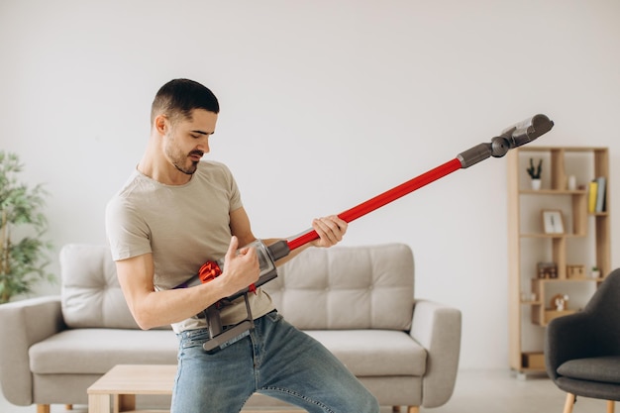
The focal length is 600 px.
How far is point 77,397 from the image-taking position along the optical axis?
2.92 m

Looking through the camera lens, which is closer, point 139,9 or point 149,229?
point 149,229

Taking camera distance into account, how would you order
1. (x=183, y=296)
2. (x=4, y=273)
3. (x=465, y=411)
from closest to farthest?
(x=183, y=296) → (x=465, y=411) → (x=4, y=273)

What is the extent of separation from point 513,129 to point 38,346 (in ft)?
8.16

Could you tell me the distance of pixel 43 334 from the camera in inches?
122

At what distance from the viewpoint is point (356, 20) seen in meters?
4.29

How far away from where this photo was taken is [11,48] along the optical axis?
4.18 m

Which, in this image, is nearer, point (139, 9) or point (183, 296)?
point (183, 296)

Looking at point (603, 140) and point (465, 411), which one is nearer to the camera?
point (465, 411)

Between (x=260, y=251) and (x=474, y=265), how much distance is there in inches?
124

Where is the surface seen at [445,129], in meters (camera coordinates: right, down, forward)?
(0.98, -0.56, 4.32)

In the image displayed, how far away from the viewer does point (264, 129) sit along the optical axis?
423 cm

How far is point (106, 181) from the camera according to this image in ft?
13.7

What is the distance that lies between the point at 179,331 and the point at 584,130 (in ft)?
12.4

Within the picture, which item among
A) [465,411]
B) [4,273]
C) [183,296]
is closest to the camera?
[183,296]

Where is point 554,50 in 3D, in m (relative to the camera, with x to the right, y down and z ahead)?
(1.81, -1.16, 4.40)

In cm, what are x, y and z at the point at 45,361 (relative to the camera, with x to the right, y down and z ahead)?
(-129, 75, 290)

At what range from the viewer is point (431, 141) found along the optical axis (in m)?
4.31

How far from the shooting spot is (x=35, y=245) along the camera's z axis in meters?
3.95

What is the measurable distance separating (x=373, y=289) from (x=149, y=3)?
2.55 m

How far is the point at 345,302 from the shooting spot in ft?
11.1

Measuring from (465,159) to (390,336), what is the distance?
1810 millimetres

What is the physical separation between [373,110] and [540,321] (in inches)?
74.0
